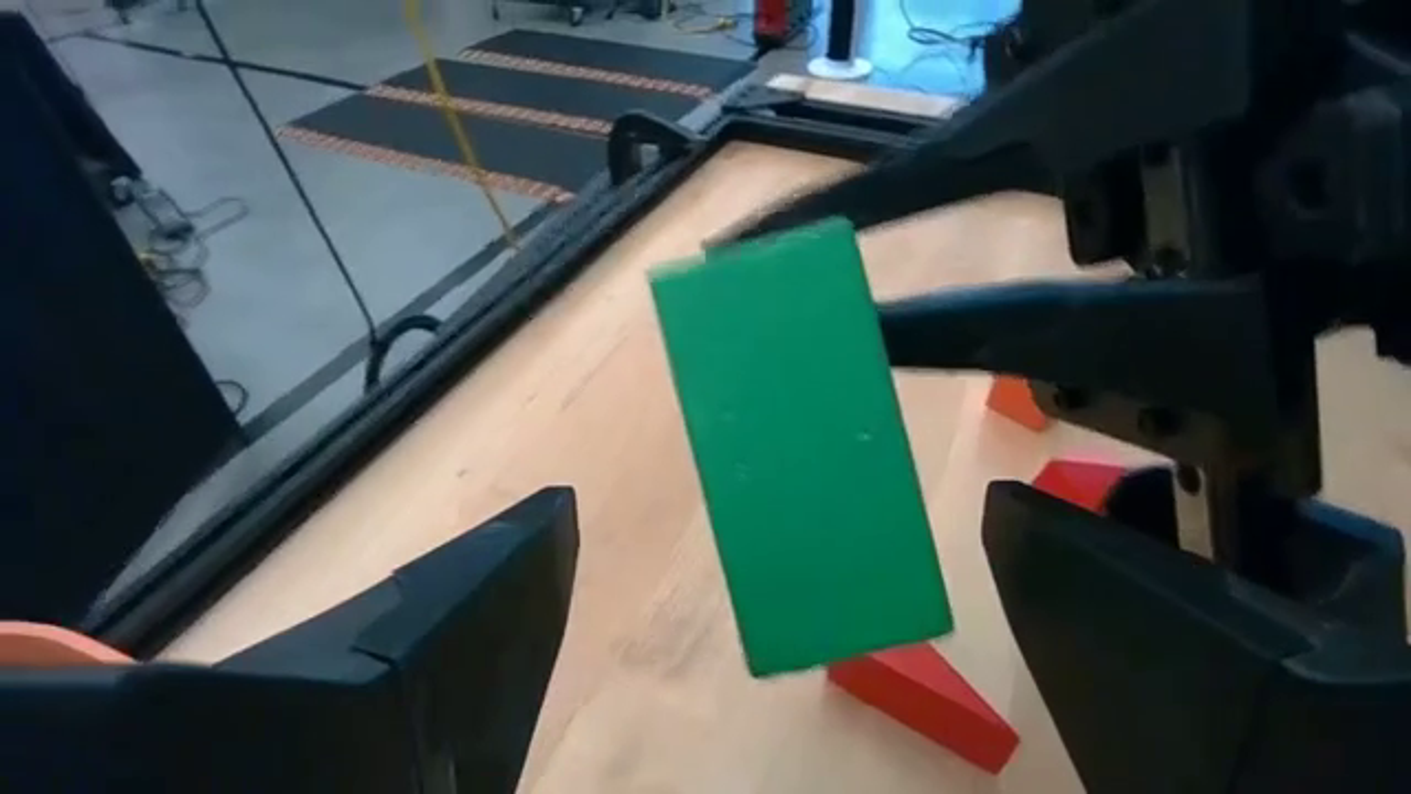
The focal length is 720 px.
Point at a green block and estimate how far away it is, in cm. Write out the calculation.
Position in the image: (785, 395)
Edges: (748, 244), (854, 656)
Span in pixels = √((854 − 748)² + (656 − 244)²) = 425 px
Real span ≈ 6.1 cm
Distance = focal length × real span / span in pixels = 720 × 6.1 / 425 = 10.3 cm
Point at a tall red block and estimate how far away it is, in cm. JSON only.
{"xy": [898, 680], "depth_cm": 24.0}
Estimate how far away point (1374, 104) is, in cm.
9.5
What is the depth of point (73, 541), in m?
1.174
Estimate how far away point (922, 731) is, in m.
0.248
